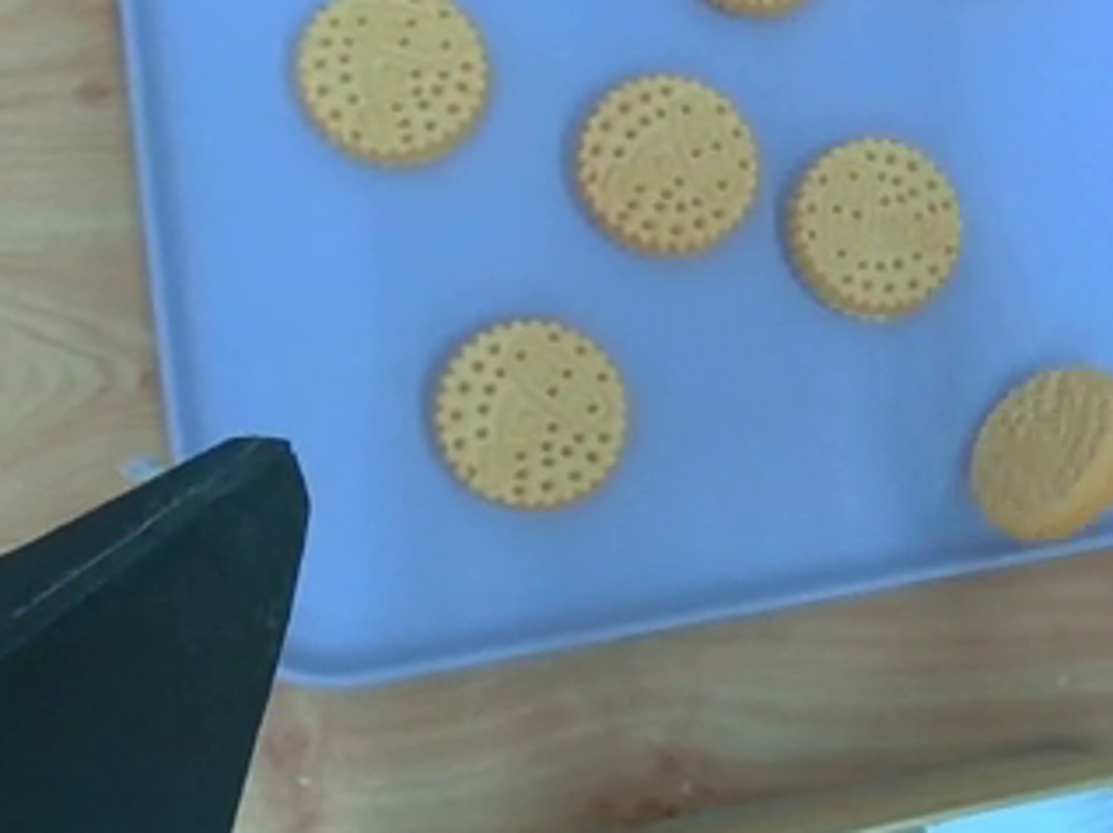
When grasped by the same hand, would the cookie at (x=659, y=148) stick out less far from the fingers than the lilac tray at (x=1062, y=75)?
yes
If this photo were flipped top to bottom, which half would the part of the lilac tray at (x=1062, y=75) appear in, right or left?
right
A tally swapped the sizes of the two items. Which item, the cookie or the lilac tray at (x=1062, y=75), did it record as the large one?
the cookie
